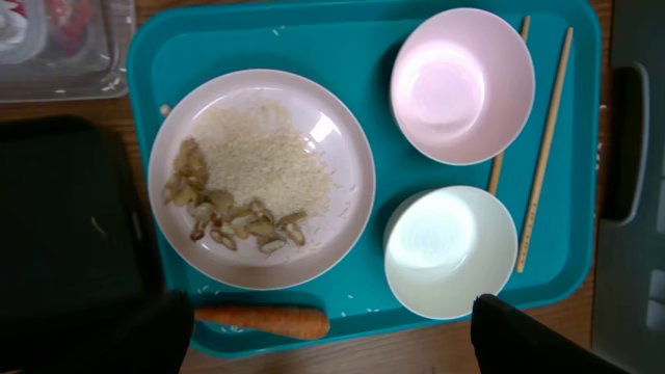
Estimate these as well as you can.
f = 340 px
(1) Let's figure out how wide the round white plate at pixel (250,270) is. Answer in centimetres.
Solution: about 18.7 centimetres
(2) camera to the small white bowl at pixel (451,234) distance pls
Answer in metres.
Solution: about 0.331 metres
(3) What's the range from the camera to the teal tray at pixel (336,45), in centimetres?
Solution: about 29.0 centimetres
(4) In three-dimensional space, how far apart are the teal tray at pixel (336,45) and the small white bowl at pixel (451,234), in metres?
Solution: about 0.207 metres
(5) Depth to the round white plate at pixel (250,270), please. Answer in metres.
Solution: about 0.308 metres
